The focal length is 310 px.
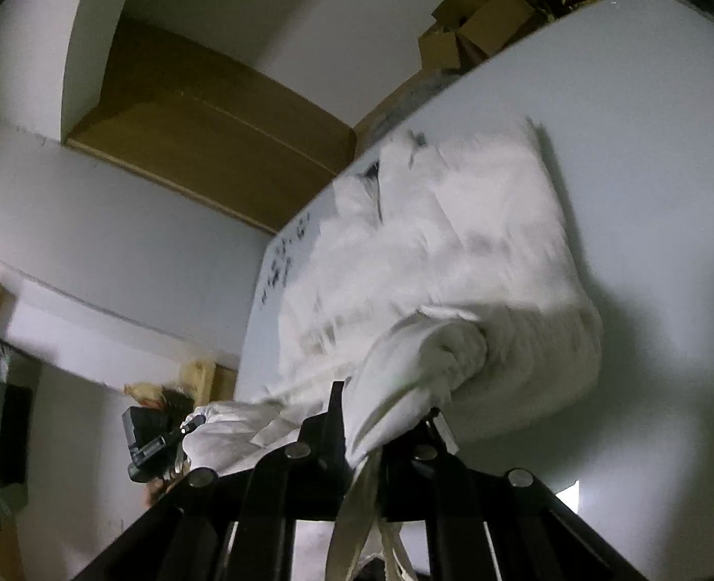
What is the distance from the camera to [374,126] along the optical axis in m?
1.698

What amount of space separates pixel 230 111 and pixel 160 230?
2.709 ft

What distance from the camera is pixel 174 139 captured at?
1.103 m

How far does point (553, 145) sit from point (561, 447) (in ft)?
1.044

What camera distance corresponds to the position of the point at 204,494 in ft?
0.197

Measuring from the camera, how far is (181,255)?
0.997 metres

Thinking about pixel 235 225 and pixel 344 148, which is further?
pixel 344 148

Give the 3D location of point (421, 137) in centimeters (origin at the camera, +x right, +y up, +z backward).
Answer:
(12.4, 30.0, -55.2)

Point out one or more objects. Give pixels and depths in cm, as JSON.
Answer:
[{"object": "wooden door", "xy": [199, 122], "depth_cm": 121.8}]

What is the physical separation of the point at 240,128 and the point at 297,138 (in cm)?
34.6

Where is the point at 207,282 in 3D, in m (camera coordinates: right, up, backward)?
(-0.530, 0.035, -1.025)

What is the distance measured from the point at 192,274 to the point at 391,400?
1089mm

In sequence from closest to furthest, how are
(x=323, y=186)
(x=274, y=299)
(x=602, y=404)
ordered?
(x=602, y=404)
(x=274, y=299)
(x=323, y=186)

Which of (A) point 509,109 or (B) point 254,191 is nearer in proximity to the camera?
(A) point 509,109

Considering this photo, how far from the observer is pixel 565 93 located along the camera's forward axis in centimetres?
29.7

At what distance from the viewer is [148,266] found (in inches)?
35.40

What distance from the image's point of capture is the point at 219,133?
127.7cm

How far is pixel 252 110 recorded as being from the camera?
1455 millimetres
